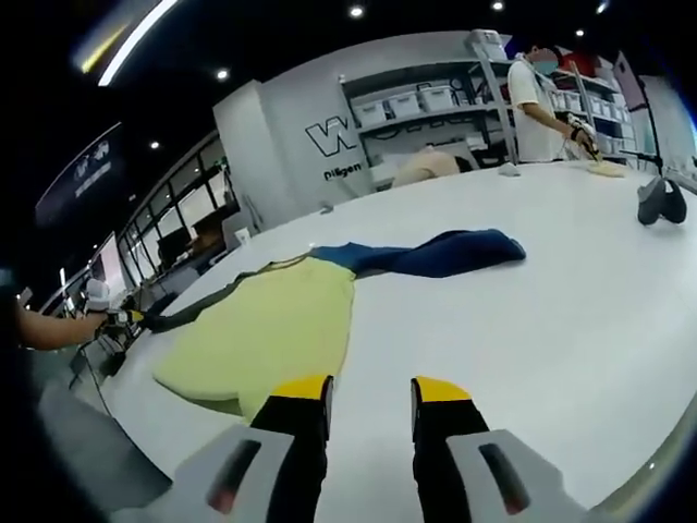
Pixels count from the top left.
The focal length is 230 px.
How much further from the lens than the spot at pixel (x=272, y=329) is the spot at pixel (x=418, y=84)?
The spot at pixel (x=418, y=84) is farther by 165.4 cm.
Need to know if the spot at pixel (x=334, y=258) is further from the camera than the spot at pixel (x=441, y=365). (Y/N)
Y
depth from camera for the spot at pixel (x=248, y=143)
I'd estimate 217.4 cm.
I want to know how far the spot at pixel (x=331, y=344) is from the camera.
22.5 cm from the camera.
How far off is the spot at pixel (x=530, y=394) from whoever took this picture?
Close to 10.9 cm.
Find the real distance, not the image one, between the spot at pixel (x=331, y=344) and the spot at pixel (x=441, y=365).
roughly 11.1 cm
